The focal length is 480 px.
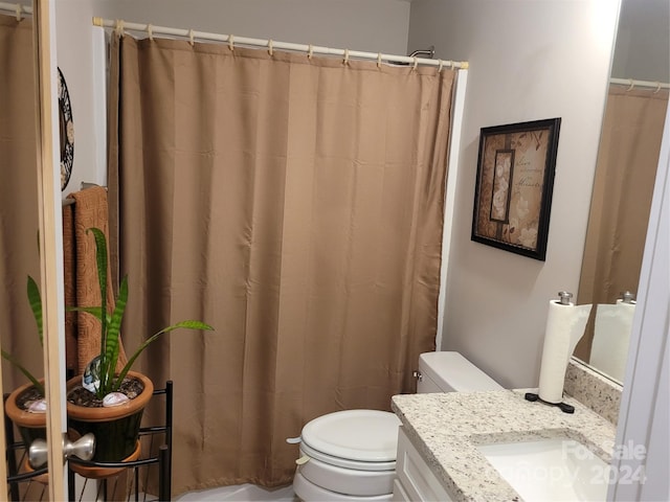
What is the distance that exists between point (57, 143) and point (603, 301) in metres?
1.44

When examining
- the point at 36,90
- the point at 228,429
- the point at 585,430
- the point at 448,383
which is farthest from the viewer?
the point at 228,429

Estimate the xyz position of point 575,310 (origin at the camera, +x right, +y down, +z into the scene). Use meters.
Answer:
(0.70, 0.17, 1.41)

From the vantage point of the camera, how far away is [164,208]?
1.99 metres

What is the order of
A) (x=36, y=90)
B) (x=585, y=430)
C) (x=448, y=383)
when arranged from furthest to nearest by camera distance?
(x=448, y=383) > (x=585, y=430) > (x=36, y=90)

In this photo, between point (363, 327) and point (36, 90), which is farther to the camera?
point (363, 327)

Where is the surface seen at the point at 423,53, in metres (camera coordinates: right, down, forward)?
(0.45, -1.01, 2.48)

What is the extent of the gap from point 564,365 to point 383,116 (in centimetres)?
126

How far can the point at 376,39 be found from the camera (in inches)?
106

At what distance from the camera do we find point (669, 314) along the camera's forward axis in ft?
1.62

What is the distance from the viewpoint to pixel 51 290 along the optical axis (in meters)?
0.86

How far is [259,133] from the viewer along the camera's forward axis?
2025 mm

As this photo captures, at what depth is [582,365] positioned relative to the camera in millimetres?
1460

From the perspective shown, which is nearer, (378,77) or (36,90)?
(36,90)

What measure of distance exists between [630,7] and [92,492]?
242 centimetres

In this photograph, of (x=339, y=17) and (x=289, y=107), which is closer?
(x=289, y=107)

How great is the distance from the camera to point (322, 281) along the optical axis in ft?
7.22

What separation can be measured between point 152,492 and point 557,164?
2137 mm

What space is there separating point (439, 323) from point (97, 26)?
194 cm

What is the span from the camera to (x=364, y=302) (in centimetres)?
225

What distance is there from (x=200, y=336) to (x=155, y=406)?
37cm

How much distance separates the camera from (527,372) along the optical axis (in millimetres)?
1734

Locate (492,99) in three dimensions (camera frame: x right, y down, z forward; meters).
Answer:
(0.64, -0.61, 1.96)
